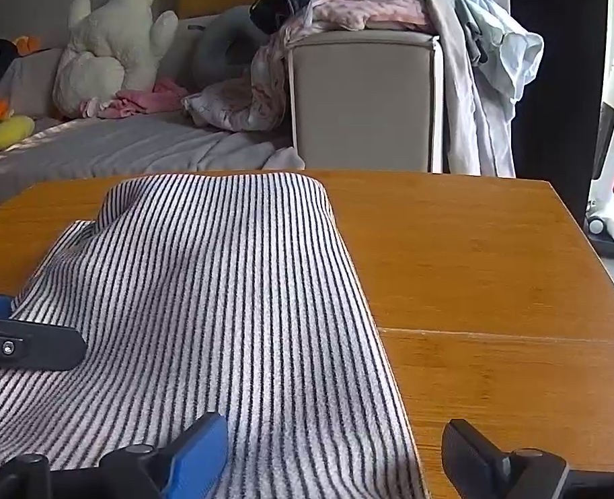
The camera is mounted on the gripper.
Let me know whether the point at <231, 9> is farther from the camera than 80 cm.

Yes.

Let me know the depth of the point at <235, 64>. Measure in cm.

Approx. 136.0 cm.

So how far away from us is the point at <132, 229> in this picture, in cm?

Approx. 26.4 cm.

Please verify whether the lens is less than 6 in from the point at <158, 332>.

No.

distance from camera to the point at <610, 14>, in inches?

Approx. 41.1 in.

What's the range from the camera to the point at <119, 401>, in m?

Approx. 0.156 m.

